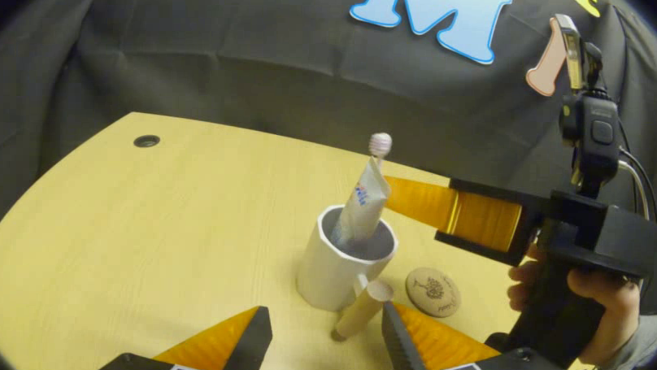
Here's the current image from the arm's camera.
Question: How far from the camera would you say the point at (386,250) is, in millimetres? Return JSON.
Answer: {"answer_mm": 244}

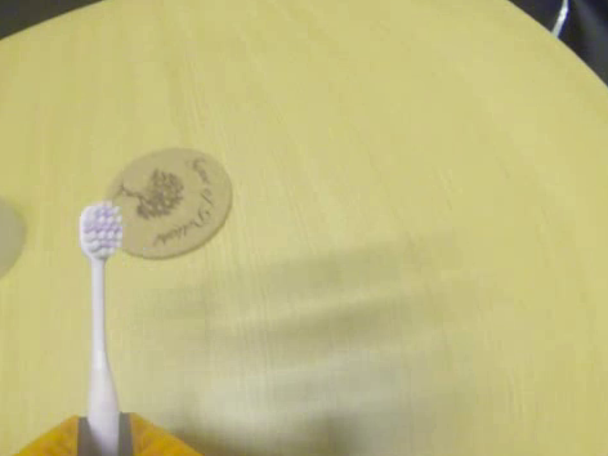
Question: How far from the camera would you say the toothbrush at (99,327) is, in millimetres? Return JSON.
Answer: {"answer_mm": 134}

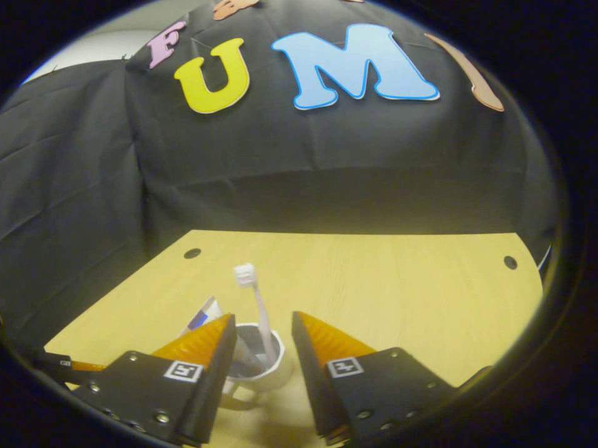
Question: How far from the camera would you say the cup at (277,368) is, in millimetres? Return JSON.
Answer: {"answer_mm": 139}

